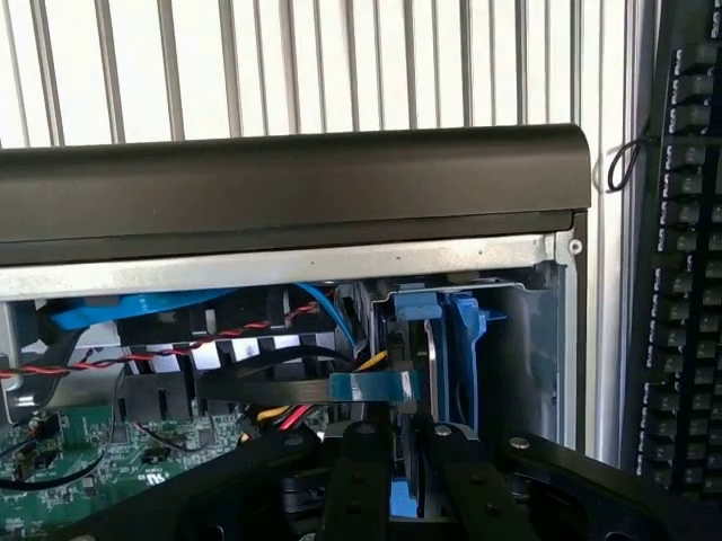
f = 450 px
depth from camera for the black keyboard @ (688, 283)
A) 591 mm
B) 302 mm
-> B
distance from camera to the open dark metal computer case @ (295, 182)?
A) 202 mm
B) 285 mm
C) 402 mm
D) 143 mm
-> D
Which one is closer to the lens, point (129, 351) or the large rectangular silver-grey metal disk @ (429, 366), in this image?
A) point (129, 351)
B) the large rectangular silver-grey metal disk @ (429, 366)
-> B
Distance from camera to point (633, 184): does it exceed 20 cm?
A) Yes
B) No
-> A
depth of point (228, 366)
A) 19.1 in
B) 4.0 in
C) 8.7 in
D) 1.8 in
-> C
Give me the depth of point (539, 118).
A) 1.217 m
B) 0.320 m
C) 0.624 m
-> B
